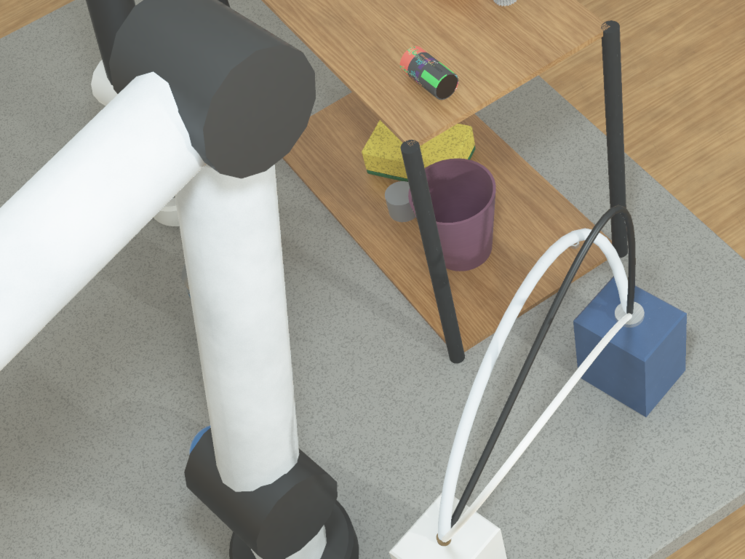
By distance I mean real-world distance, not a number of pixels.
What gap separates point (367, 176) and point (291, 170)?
9.8 centimetres

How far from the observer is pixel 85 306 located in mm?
1467

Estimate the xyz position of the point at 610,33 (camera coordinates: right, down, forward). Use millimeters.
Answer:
(208, -215, 1128)

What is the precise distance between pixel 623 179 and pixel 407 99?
275 millimetres

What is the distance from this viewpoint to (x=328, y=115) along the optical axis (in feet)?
5.173

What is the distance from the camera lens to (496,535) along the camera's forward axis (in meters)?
1.121

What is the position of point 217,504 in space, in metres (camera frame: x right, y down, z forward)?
(-0.131, 0.190, 1.088)

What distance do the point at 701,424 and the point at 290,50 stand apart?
0.641 meters

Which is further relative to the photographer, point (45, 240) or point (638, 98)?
point (638, 98)

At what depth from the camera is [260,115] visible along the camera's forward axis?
0.801 meters

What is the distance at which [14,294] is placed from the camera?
75.5cm

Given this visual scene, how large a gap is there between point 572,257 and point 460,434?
1.128 ft

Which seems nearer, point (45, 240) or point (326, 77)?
point (45, 240)

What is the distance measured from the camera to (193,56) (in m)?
0.780

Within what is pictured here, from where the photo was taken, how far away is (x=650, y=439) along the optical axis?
123.8 cm

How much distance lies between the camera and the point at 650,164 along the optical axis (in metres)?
2.610

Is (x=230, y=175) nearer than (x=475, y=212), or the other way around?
(x=230, y=175)
